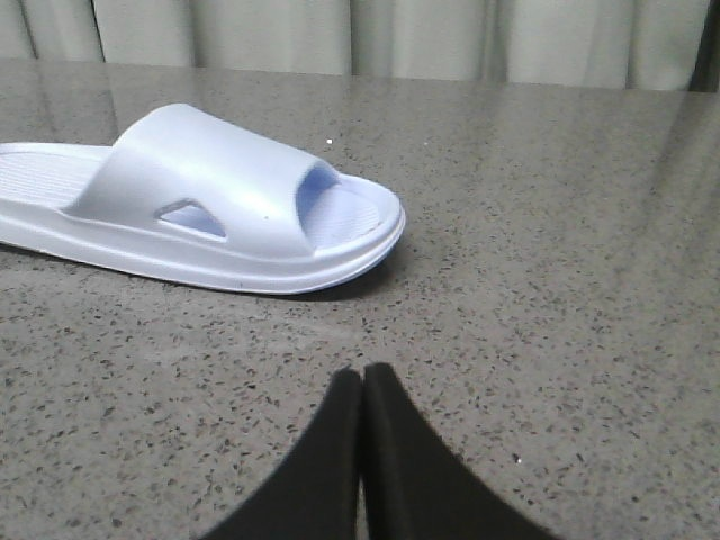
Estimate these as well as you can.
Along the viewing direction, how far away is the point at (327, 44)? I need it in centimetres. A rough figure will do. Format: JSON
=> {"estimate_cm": 59}
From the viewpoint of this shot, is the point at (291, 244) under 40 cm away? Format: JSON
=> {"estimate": true}
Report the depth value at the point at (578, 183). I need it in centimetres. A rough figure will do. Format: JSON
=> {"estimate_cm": 36}
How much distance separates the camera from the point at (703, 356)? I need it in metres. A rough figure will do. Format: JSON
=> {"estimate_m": 0.22}
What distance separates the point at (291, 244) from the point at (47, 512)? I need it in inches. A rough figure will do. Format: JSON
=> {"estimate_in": 5}
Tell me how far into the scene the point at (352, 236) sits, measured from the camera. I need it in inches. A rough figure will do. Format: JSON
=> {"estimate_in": 10}
